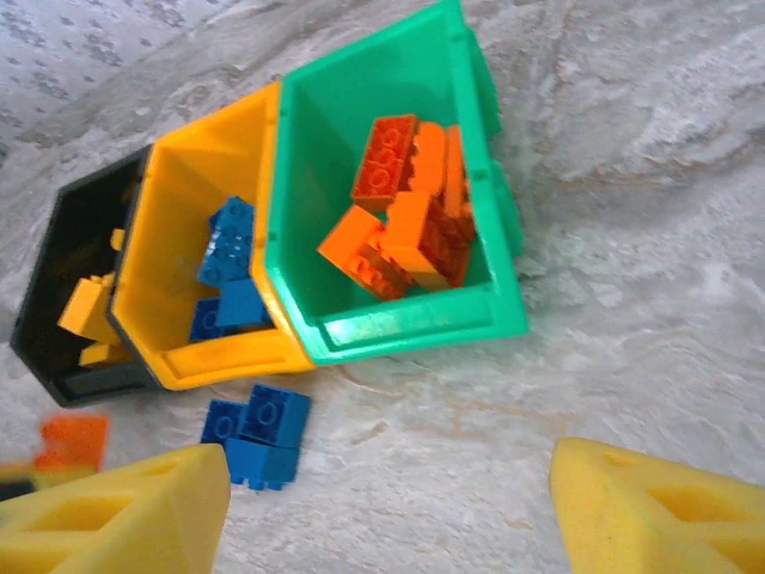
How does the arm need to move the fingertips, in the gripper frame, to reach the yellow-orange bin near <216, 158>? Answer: About 13cm to the left, 1cm up and 29cm forward.
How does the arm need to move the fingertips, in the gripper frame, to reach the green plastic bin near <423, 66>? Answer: About 2cm to the right, 7cm up and 24cm forward.
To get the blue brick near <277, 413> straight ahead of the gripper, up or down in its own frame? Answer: In the gripper's own frame, pointing straight at the blue brick near <277, 413> requires the gripper to move down.
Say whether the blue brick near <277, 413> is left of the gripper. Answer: Yes
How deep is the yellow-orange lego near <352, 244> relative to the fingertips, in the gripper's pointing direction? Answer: Roughly 15cm.
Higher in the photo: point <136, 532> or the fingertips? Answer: The fingertips are higher in the photo.
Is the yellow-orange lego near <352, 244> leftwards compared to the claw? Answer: Yes
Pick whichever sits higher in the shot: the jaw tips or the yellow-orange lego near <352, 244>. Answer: The yellow-orange lego near <352, 244> is higher in the shot.
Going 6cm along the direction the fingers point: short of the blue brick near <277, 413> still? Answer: Yes
